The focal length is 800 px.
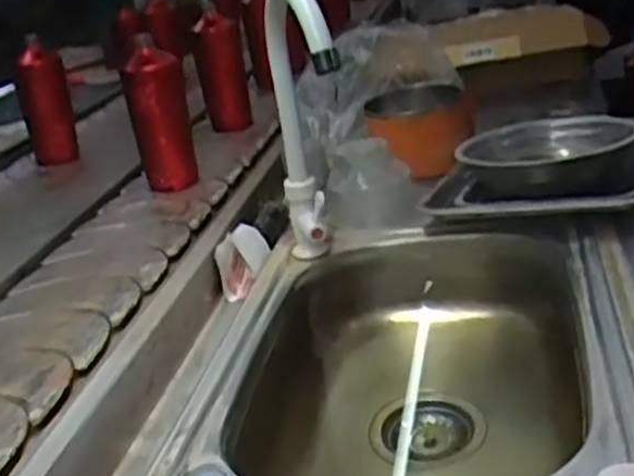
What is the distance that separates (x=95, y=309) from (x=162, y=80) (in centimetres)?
35.4

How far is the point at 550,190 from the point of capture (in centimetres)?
86.5

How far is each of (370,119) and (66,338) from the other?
0.47m

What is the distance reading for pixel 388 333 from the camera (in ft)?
2.78

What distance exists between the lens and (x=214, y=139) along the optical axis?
1.31m

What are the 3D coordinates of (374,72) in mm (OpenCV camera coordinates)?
(81, -234, 1127)

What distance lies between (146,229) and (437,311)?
388 millimetres

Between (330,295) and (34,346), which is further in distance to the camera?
(330,295)

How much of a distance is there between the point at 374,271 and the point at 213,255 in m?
0.18

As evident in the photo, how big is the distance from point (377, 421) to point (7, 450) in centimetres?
31.8

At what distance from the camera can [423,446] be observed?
71.8 cm

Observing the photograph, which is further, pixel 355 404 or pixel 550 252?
pixel 355 404

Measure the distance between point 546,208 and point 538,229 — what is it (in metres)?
0.03

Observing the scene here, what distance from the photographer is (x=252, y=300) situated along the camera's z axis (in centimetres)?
83.6

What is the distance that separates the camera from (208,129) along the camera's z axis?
51.77 inches

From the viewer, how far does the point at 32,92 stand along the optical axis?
1.29 meters

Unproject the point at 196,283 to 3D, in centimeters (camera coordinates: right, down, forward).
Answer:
(-13.0, 4.9, 85.9)

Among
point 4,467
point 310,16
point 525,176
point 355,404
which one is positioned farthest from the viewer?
point 355,404

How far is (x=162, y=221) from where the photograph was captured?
1.01m

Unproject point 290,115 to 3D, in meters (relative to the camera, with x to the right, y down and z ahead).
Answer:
(-0.027, -0.128, 0.837)

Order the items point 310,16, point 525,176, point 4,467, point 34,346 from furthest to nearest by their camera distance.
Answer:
point 525,176 → point 34,346 → point 310,16 → point 4,467

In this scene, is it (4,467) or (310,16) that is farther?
(310,16)

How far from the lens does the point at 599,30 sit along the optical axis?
4.172 ft
